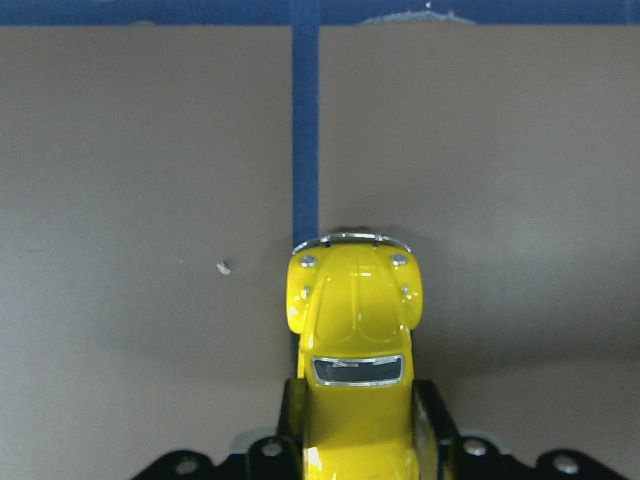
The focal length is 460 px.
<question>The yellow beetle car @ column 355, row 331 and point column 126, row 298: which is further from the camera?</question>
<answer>point column 126, row 298</answer>
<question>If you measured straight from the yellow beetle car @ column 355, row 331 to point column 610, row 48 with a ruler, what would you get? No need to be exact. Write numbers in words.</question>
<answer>fourteen centimetres</answer>
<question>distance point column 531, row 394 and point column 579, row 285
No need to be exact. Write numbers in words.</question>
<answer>five centimetres</answer>
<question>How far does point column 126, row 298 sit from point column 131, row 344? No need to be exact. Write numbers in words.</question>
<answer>two centimetres</answer>
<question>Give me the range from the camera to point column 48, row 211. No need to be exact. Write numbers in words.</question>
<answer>eighteen centimetres</answer>
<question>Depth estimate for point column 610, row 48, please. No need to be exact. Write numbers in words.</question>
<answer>seventeen centimetres</answer>
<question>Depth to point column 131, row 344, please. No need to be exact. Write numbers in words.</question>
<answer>eighteen centimetres</answer>
